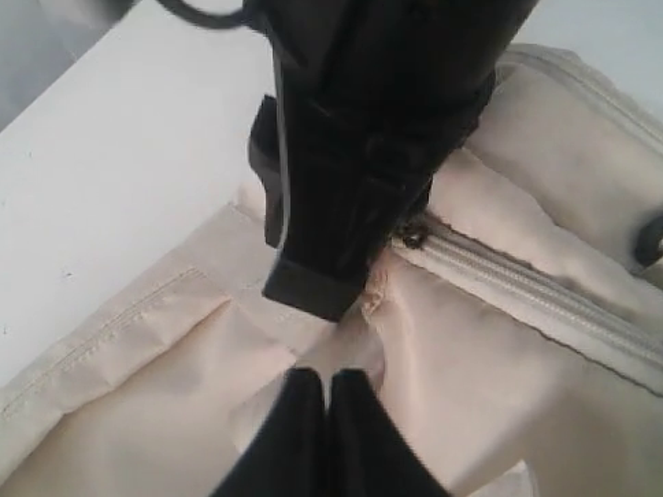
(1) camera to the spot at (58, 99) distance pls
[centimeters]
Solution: 56.3 cm
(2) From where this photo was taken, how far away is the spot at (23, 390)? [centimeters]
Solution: 37.5 cm
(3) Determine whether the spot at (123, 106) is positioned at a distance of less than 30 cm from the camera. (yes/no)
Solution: no
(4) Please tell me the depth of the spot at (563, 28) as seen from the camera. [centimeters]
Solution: 52.5 cm
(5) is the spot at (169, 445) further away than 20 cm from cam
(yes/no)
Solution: yes
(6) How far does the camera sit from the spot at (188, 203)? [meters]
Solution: 0.481 m
